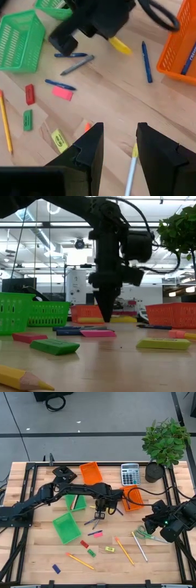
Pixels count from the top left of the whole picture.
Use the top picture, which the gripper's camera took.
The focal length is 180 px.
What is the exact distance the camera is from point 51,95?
1.348 ft

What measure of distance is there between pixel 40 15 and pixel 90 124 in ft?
1.149

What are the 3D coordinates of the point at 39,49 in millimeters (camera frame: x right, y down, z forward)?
(-148, -123, 451)

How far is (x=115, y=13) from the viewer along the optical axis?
8.81 inches

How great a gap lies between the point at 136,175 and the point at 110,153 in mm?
58

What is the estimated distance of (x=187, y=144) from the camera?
0.271 m

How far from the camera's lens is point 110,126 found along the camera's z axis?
0.332 metres

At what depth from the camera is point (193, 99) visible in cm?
28.5

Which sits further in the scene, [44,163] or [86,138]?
[44,163]

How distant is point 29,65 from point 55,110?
0.128 meters

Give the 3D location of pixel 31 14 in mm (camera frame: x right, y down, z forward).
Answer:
(-161, -204, 437)

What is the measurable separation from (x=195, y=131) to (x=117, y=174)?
0.149m

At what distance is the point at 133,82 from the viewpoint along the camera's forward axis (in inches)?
13.27

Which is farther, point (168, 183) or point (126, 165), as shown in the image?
point (126, 165)

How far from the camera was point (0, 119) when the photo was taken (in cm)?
46.1

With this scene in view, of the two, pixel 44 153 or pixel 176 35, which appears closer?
pixel 176 35

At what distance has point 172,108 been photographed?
0.968 feet
